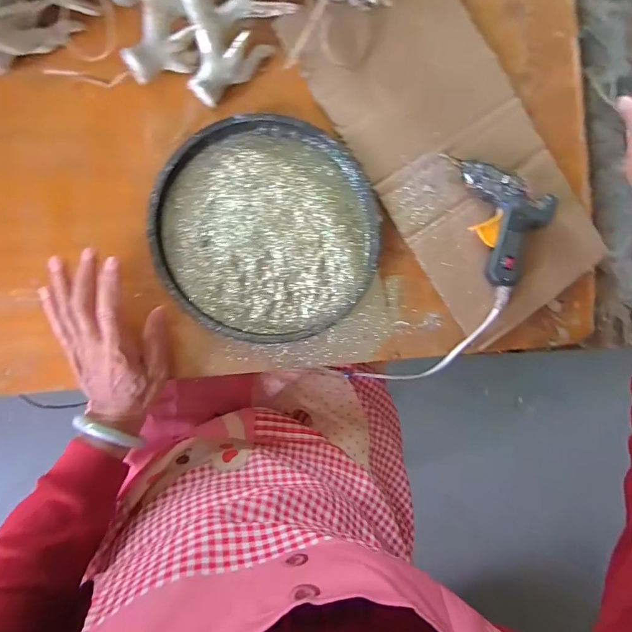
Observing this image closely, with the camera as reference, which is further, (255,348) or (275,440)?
(275,440)

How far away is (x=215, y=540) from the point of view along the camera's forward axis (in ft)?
0.955

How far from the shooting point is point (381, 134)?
0.449 m

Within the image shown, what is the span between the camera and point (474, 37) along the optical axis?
0.461 meters

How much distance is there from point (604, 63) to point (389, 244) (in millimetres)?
385

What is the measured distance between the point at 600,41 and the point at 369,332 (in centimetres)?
48.9

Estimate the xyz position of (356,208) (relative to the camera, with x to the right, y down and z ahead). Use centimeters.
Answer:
(4.5, -11.7, 44.6)

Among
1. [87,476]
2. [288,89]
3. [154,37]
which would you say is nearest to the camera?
[87,476]

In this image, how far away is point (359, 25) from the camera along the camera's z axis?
440 millimetres

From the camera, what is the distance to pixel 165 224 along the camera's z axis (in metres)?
0.419

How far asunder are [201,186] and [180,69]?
117 mm

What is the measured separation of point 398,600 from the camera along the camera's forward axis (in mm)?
214

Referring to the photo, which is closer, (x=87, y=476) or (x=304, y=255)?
(x=87, y=476)

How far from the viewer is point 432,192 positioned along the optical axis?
1.512 feet

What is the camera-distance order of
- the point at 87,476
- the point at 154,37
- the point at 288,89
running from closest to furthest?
the point at 87,476, the point at 154,37, the point at 288,89

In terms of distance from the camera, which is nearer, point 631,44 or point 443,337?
point 443,337

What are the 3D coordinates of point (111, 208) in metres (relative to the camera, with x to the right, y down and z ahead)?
(-0.209, -0.111, 0.418)

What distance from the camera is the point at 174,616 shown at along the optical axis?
233mm

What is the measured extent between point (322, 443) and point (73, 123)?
43.4cm

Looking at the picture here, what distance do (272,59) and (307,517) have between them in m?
0.461

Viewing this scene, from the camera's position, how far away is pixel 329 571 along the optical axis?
0.242 meters

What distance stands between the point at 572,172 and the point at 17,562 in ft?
2.207

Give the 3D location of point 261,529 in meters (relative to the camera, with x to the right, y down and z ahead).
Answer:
(-0.041, 0.159, 0.306)
